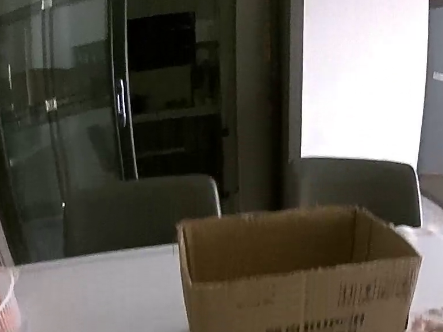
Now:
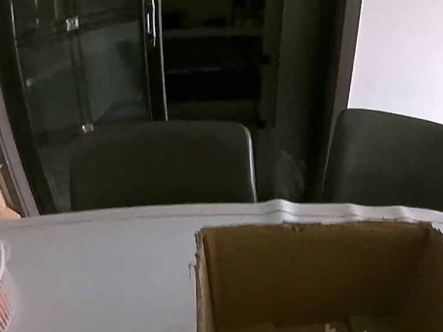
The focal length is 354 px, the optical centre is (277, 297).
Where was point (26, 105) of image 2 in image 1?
[10, 183]
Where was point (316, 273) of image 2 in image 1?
[276, 259]
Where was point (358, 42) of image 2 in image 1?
[304, 105]
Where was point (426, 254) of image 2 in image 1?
[357, 228]
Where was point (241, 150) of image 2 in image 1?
[209, 197]
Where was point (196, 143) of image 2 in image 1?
[171, 194]
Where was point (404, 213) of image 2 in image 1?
hidden
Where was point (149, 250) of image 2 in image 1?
[138, 278]
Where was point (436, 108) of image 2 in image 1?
[381, 156]
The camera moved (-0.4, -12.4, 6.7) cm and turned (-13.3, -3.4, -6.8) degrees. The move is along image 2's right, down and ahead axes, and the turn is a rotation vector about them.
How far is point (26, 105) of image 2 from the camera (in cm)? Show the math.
Same point in image 1: (10, 183)
Lens distortion: too large to triangulate
Estimated depth: about 110.1 cm
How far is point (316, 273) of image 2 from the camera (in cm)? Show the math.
Same point in image 1: (276, 259)
Lens distortion: small
Corrected for the turn = (276, 259) rotated by (13.3, 3.4, 6.8) degrees = (307, 174)
Parallax in y = 174 - 273 = -99 px
Pixels from centre = 174 - 297 = -123 px
Depth = (focal length * move down - pixels from centre * move ahead) / parallax = (354 * (-12.4) - (-123) * 6.7) / (-99) = (-4389.6 - (-824.1)) / (-99) = -3565.5 / (-99) = 36.0 cm
